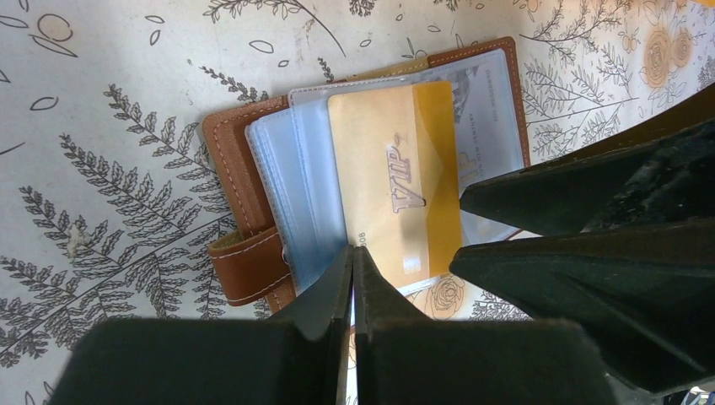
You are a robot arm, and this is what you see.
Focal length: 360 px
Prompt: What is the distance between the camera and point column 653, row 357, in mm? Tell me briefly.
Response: It's 124 millimeters away.

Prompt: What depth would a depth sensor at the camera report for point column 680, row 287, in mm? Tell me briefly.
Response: Approximately 106 millimeters.

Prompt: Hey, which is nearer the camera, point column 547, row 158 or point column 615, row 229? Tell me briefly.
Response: Point column 615, row 229.

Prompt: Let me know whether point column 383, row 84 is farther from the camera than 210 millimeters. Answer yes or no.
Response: No.

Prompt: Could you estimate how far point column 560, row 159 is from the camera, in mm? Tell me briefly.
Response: The depth is 143 millimeters.

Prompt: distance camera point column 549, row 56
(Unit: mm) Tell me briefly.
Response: It's roughly 208 millimeters from the lens.

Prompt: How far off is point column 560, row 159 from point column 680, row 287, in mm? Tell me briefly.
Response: Best guess: 58 millimeters.

